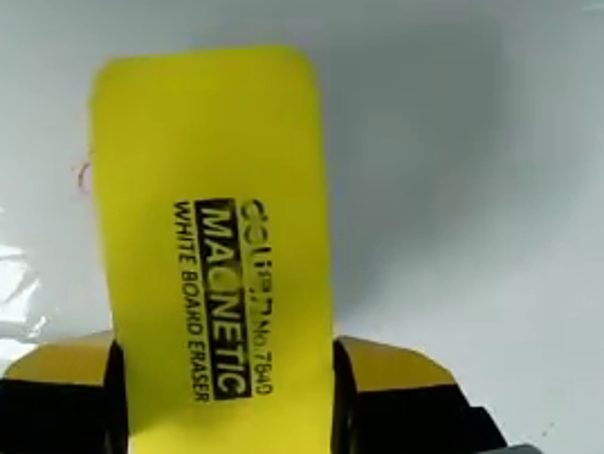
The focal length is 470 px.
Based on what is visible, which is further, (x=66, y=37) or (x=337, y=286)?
(x=337, y=286)

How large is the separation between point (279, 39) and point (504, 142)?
0.104 metres

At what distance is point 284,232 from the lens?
3.88 inches

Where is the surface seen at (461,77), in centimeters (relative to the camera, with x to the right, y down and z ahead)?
(6.6, -5.7, 17.8)

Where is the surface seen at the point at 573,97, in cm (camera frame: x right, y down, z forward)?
(13.3, -5.4, 19.5)

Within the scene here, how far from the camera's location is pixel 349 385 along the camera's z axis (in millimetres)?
97

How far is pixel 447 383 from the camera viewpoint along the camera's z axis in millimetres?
93

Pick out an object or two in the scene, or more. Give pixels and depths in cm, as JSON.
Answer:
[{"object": "eraser", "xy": [207, 225], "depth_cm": 9.6}]

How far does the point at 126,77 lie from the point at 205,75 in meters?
0.017

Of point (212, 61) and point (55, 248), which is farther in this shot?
point (55, 248)

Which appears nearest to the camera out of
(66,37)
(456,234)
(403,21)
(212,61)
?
(212,61)

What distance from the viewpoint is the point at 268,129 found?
3.78 inches

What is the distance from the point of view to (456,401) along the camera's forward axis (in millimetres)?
87

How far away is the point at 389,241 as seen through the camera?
0.593 ft

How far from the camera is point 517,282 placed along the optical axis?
0.201 meters

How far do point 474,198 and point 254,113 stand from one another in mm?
124

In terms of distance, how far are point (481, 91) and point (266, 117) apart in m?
0.123

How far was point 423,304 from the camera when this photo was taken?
190mm
